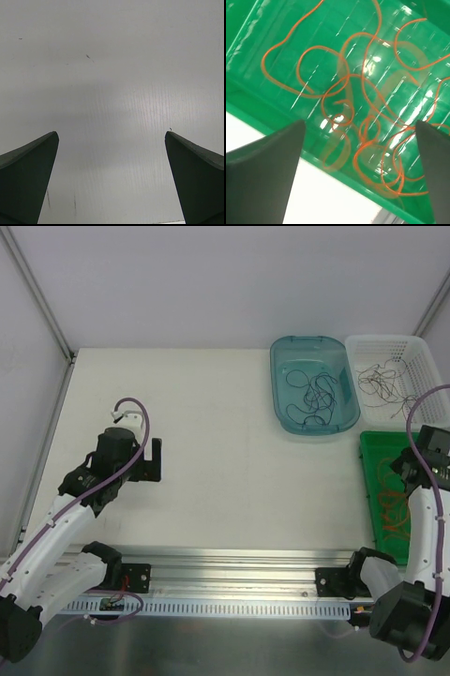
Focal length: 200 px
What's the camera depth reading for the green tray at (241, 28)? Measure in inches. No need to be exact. 11 in
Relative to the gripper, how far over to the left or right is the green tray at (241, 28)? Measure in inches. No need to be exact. left: 7 in
